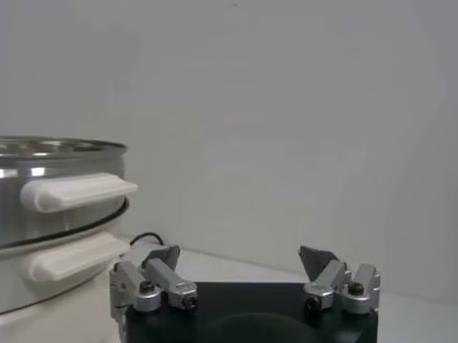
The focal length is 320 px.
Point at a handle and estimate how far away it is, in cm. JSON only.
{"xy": [59, 194], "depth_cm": 23.8}
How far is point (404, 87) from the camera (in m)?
0.459
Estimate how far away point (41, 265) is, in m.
0.245
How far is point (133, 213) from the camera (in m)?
0.688
